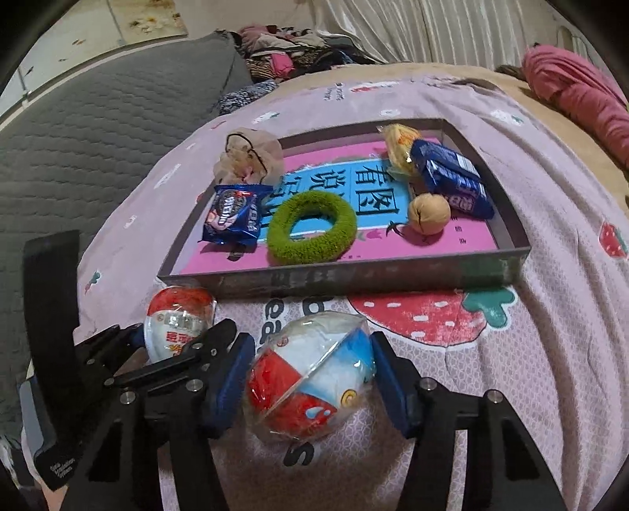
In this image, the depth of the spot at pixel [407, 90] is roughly 39.2 centimeters.
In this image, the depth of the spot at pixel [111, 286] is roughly 25.1 centimeters.
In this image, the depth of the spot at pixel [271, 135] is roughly 25.4 centimeters.
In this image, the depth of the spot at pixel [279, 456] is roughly 10.3 centimeters.
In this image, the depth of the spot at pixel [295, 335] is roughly 9.5 centimeters.
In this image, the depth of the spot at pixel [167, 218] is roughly 31.7 centimeters.
